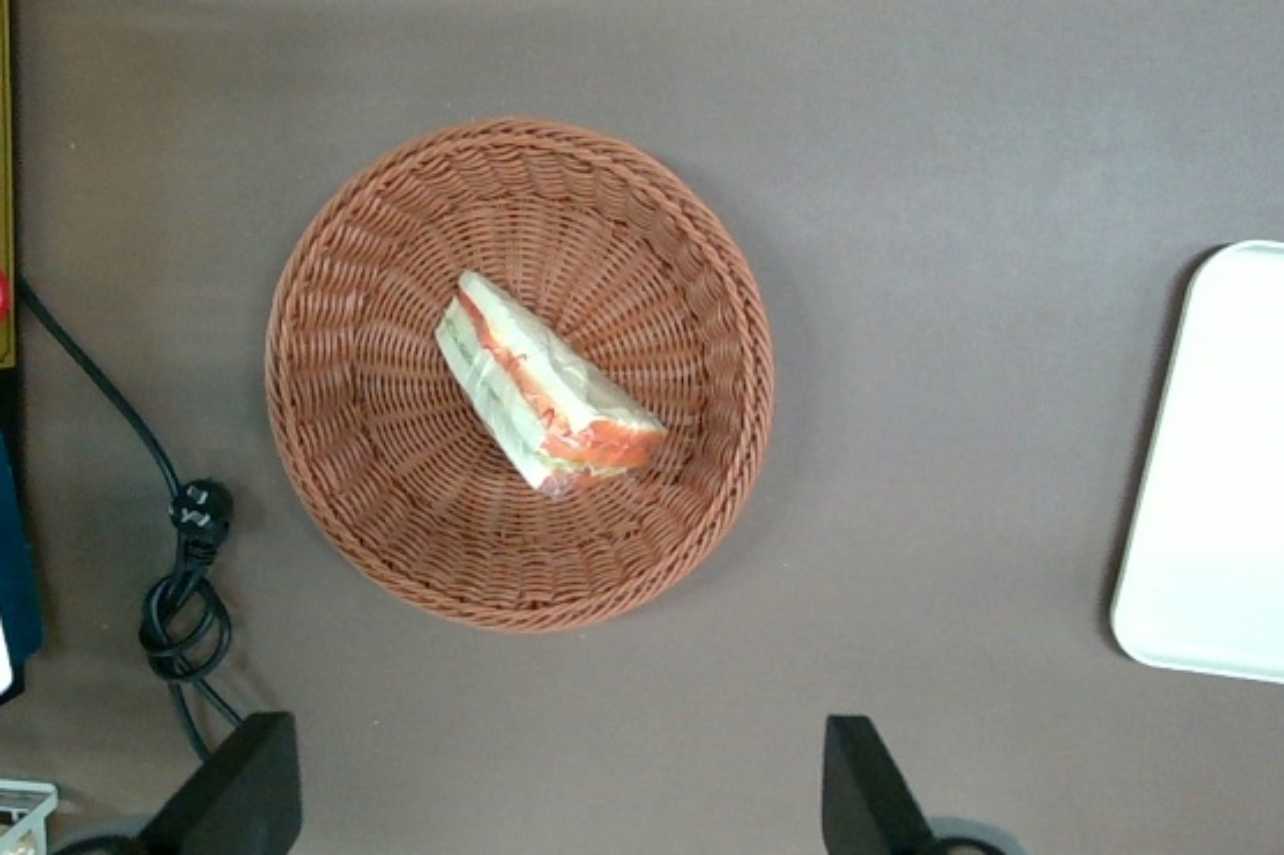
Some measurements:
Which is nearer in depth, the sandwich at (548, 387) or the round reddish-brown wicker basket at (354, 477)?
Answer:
sandwich
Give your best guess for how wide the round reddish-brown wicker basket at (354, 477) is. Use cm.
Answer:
29
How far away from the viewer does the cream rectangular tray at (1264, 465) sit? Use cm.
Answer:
54
